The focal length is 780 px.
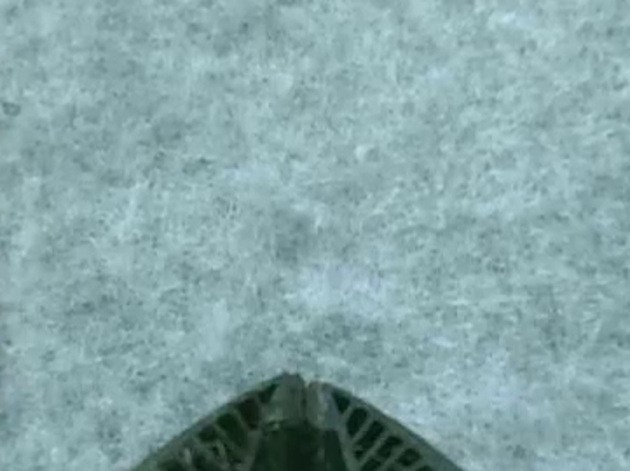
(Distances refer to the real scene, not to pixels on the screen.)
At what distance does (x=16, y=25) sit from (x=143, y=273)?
0.064 m

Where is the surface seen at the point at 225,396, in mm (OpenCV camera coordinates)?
(-16, 30, 145)

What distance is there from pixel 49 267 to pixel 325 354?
0.195 ft

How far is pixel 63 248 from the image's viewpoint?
160mm

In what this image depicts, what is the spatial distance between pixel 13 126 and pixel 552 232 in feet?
0.368

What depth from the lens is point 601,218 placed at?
0.135m

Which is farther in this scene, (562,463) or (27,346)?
(27,346)

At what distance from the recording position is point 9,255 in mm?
163

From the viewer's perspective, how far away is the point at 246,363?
146 mm

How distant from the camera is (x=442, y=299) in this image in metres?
0.139

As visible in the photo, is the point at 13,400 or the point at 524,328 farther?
the point at 13,400

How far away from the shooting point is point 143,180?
159mm

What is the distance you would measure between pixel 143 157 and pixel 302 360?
0.173 ft

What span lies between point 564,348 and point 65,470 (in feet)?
0.309

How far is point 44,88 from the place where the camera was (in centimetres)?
17.0

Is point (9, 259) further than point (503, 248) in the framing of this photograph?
Yes

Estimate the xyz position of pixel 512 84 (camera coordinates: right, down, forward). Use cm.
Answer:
(3.6, -2.8, 14.4)

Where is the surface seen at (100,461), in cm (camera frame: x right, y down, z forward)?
(-4.0, 4.2, 14.9)

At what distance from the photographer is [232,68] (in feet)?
0.524

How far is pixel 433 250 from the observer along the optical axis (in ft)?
0.463
